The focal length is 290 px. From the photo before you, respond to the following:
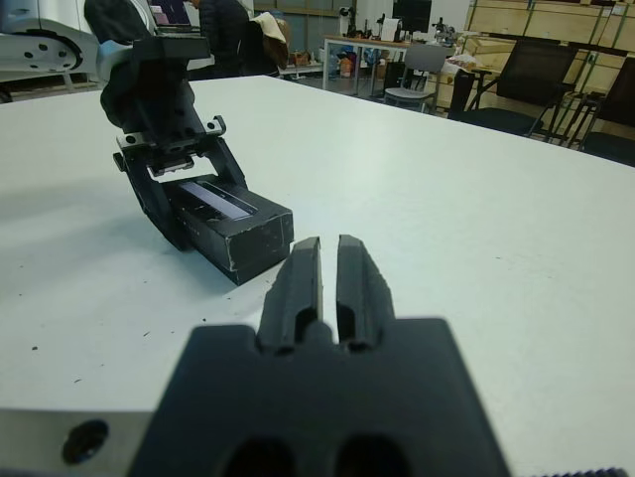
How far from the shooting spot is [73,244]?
0.23m

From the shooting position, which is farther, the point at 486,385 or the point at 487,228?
the point at 487,228

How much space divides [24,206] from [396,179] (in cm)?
38.7

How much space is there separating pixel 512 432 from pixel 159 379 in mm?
177

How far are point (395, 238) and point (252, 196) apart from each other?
0.13 metres

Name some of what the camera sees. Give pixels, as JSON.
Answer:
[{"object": "person", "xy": [223, 21]}]

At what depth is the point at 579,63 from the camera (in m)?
2.24

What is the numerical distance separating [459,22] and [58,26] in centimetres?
400.3

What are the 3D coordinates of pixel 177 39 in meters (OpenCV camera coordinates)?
(-0.101, -0.144, 0.194)

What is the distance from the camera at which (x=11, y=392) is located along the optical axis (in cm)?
13.9

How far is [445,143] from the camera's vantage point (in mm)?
473

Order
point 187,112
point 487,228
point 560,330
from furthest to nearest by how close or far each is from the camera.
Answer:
1. point 487,228
2. point 187,112
3. point 560,330

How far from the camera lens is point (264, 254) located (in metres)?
0.21

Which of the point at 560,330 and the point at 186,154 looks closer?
the point at 560,330

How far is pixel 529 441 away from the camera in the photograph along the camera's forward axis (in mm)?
138

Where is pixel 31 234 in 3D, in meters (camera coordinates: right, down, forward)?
(-0.246, -0.017, 0.239)

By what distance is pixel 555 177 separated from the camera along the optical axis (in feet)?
1.27

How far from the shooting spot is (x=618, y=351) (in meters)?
0.18
